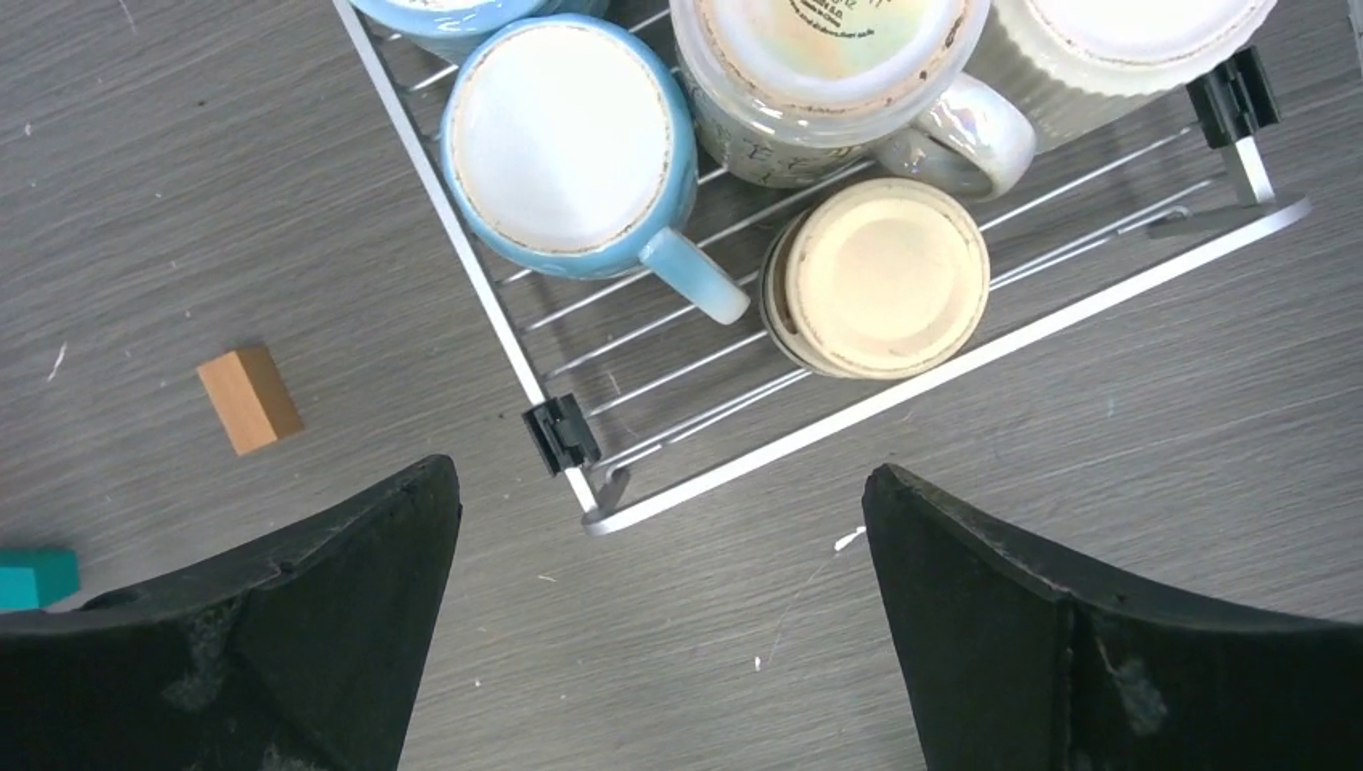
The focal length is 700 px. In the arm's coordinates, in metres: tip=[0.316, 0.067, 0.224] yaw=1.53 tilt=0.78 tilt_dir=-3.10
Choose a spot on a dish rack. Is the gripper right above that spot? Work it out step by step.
Dish rack: at (640, 354)
Spot straight below the gripper: (697, 388)
Gap right in the picture ≈ -0.030 m
Gap up in the picture ≈ 0.018 m
Picture right, in the arm's axes = (cos(yaw), sin(yaw)) = (cos(1.53), sin(1.53)) = (0.041, 0.999)
Picture up, in the arm's axes = (-sin(yaw), cos(yaw)) = (-0.999, 0.041)
Move = gap right × picture right + gap up × picture up = -0.030 × (0.041, 0.999) + 0.018 × (-0.999, 0.041) = (-0.019, -0.029) m
Goal = tip + move = (0.316, 0.067) + (-0.019, -0.029) = (0.297, 0.038) m
Length of the move = √((-0.019)² + (-0.029)²) = 0.035 m
Lined up (within 0.02 m)? 0.035 ≥ 0.02, so no
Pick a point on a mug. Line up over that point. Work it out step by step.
Mug: at (564, 124)
Spot straight below the gripper: (697, 388)
Gap right in the picture ≈ -0.036 m
Gap up in the picture ≈ 0.096 m
Picture right, in the arm's axes = (cos(yaw), sin(yaw)) = (cos(1.53), sin(1.53)) = (0.041, 0.999)
Picture up, in the arm's axes = (-sin(yaw), cos(yaw)) = (-0.999, 0.041)
Move = gap right × picture right + gap up × picture up = -0.036 × (0.041, 0.999) + 0.096 × (-0.999, 0.041) = (-0.097, -0.032) m
Goal = tip + move = (0.316, 0.067) + (-0.097, -0.032) = (0.219, 0.035) m
Length of the move = √((-0.097)² + (-0.032)²) = 0.102 m
Lined up before moving (within 0.02 m)? 0.102 ≥ 0.02, so no
